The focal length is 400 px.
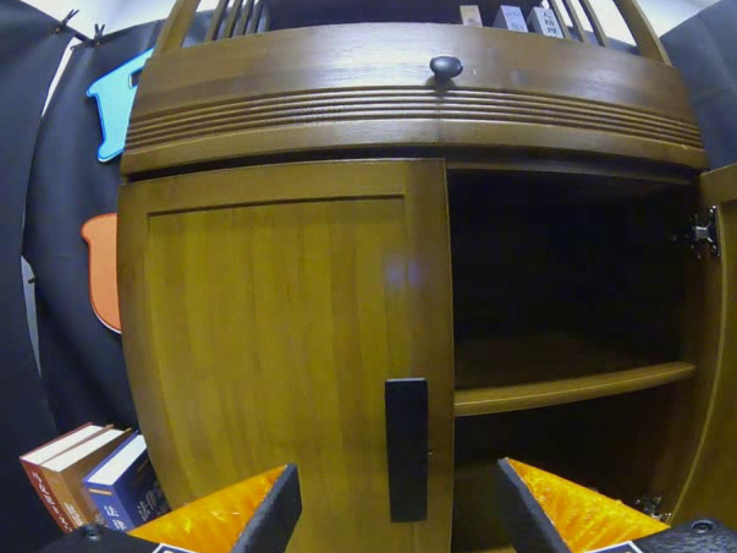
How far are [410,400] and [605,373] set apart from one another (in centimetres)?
20.1

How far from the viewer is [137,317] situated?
0.879 feet

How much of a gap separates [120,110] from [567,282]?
3.440ft

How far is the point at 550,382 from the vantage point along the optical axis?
1.012 feet

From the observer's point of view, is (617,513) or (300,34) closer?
(617,513)

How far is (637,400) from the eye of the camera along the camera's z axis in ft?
1.270

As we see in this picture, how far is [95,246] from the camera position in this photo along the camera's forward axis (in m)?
0.692

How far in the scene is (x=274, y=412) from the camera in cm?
28.0

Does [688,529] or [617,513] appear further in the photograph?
[617,513]

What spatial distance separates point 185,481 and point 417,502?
0.209 m

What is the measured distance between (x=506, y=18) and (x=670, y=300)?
21.46 inches

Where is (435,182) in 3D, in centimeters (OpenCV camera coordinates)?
(4.7, -7.6, 26.9)

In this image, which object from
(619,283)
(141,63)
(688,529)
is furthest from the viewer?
(141,63)

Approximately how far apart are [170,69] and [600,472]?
2.597 ft

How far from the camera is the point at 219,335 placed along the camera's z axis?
275 mm

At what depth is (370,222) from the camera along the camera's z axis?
0.271 m

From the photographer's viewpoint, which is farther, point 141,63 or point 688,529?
point 141,63

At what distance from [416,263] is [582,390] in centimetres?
18.8

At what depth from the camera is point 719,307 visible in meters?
0.249

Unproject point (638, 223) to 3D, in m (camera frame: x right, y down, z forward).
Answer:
(0.316, -0.077, 0.380)

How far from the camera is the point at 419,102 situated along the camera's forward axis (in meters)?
0.271

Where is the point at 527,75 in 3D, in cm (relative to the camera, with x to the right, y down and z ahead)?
(12.8, -19.7, 27.1)

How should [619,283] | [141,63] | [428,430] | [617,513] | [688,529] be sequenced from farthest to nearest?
[141,63] → [619,283] → [428,430] → [617,513] → [688,529]
